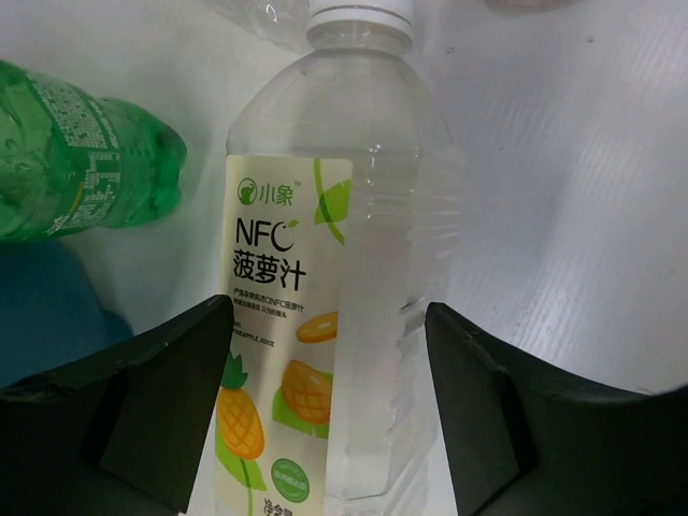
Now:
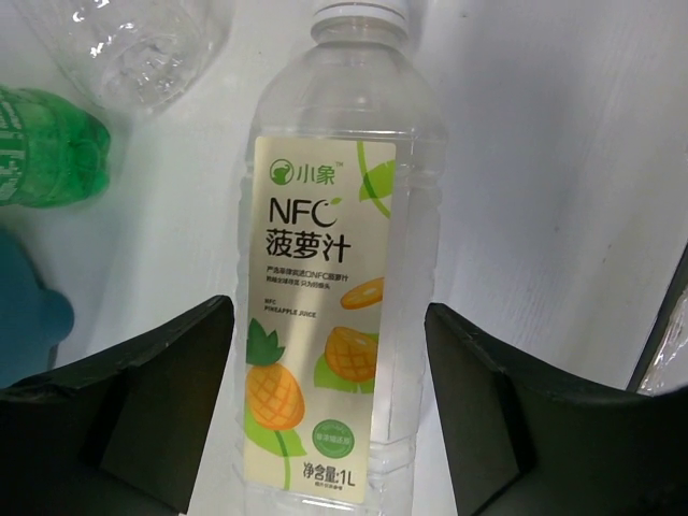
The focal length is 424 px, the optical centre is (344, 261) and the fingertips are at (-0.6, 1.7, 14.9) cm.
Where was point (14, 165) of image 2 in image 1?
[110, 188]
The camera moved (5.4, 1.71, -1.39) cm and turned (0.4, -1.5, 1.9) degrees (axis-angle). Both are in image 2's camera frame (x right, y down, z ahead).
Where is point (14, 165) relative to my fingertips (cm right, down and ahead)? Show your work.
Same point in image 1: (110, 188)
Lens distortion: small
Without the rotation = (110, 188) rotated by (-0.4, 1.5, -1.9) degrees = (122, 200)
Disparity in x = 122 - 14 = 108 px
Pixels from centre = 122 - 344 = -222 px
Depth = (focal length · move right - pixels from centre · move ahead) / disparity = (424 · 5.4 - (-222) · (-1.39)) / 108 = (2289.6 - 308.58) / 108 = 1981.02 / 108 = 18.3 cm
Right of the camera ≈ -14.4 cm
Down from the camera ≈ -4.2 cm
Offset = (right, down, depth) - fingertips = (-14.4, -4.2, 18.3) - (-0.6, 1.7, 14.9) = (-13.8, -5.9, 3.4) cm
Would closing now pinch that exact spot? no
